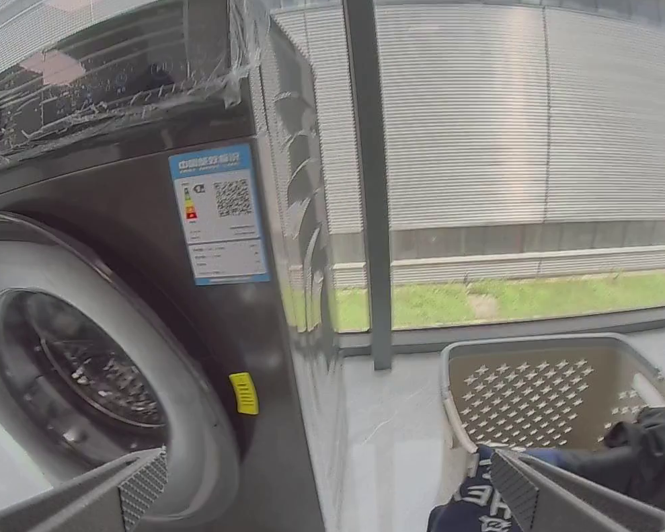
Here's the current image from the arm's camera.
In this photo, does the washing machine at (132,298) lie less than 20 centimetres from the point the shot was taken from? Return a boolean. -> false
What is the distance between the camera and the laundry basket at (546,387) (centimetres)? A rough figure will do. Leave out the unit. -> 60
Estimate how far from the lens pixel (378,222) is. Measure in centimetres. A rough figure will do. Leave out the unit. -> 92
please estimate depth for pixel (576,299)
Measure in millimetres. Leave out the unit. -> 1150
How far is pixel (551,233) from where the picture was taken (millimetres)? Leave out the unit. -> 1068
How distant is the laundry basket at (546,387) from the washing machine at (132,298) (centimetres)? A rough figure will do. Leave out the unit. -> 71
